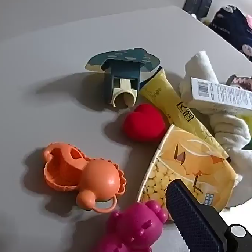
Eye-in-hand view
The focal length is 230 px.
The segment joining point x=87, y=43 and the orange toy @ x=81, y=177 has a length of 22.9 cm.
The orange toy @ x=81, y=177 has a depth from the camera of 17.8 cm.
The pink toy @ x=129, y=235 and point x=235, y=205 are 15.0 cm apart.
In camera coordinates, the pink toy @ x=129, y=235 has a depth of 15.1 cm.
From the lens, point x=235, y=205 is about 23.1 cm away.
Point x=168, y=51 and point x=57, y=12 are 20.0 cm apart.
